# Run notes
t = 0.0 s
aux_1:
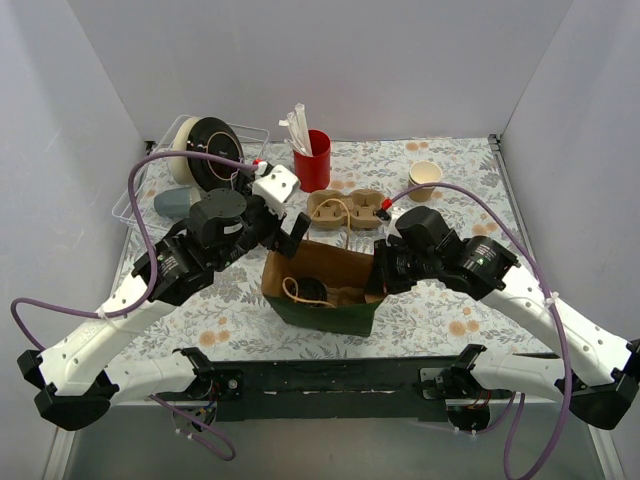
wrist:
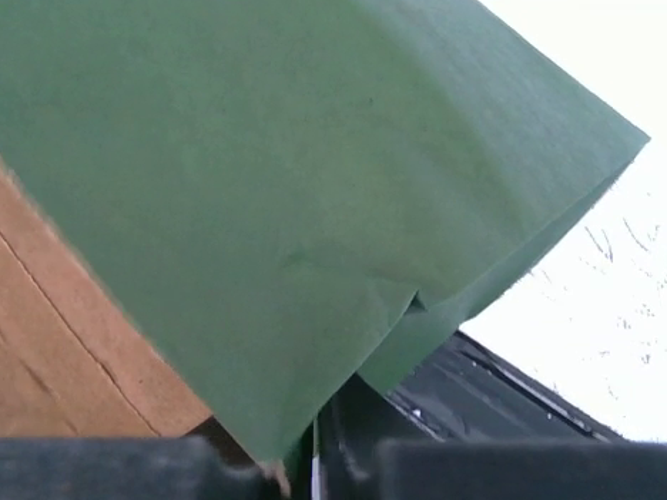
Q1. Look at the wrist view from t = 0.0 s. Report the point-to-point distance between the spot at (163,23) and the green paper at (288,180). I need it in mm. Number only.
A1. 52

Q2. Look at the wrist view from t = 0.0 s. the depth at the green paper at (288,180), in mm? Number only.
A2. 124

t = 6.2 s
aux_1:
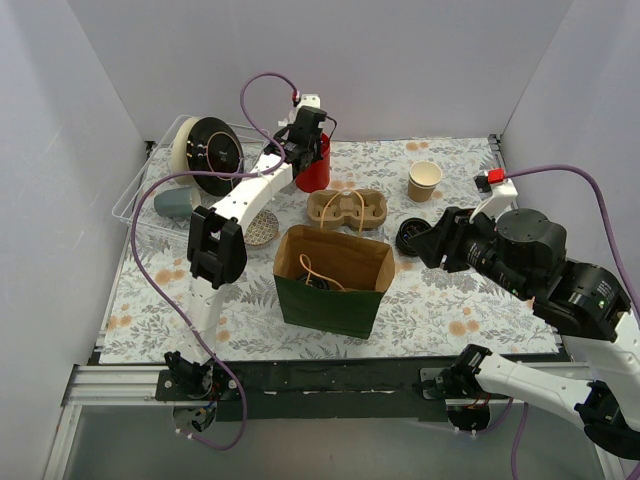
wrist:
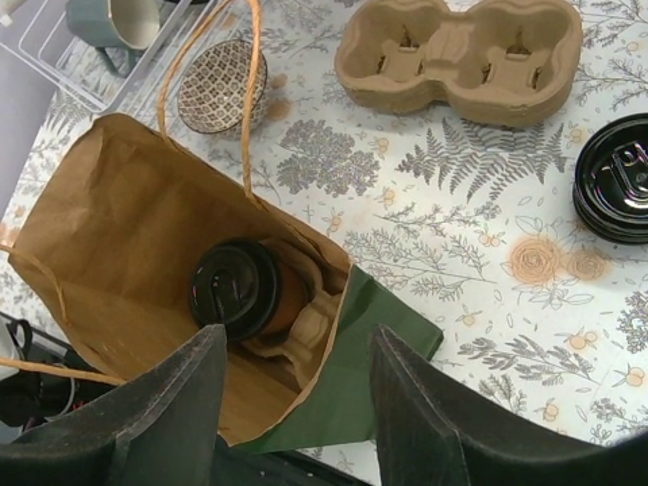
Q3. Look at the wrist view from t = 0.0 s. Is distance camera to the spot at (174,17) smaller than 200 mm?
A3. Yes

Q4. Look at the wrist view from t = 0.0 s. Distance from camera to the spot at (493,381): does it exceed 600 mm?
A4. No

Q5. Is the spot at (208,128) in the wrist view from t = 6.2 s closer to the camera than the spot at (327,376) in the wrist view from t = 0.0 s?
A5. No

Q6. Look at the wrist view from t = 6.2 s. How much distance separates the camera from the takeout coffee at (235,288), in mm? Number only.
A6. 434

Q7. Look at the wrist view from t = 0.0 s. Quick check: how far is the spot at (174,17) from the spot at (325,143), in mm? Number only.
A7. 50

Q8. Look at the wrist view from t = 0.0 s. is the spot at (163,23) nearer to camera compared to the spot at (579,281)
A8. Yes

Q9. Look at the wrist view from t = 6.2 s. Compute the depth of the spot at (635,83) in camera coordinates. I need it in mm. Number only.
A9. 488

